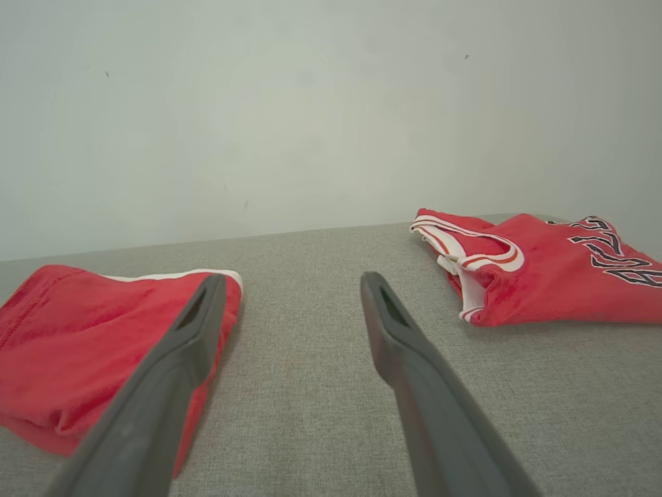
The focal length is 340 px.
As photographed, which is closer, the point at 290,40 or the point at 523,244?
the point at 523,244

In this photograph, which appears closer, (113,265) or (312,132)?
(113,265)

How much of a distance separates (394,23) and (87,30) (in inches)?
18.81

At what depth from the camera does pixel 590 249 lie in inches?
12.52

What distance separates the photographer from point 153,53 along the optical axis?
0.533 metres

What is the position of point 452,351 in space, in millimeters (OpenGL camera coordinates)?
(89, -75, -249)

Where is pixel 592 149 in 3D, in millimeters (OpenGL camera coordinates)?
(442, 167, -609)

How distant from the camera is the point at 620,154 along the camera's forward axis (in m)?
0.612

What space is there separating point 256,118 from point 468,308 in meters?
0.470

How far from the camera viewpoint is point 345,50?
0.544 m

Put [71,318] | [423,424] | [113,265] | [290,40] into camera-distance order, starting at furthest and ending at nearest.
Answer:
[290,40], [113,265], [71,318], [423,424]

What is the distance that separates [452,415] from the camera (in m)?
0.064

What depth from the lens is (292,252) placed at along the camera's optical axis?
0.407m

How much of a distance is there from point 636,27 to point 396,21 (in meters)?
0.361

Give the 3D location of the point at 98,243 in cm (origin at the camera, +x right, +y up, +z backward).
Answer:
(-47.3, 1.2, -65.2)

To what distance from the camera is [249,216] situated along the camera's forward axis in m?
0.642

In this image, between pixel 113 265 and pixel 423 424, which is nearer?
pixel 423 424

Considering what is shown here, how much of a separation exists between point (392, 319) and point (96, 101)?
676 millimetres

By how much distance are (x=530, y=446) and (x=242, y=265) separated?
30.6cm

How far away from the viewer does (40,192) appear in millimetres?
608

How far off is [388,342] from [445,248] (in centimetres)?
27.4

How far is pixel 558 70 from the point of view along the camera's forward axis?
56.0cm

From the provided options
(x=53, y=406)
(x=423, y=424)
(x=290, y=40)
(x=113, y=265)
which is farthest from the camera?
(x=290, y=40)
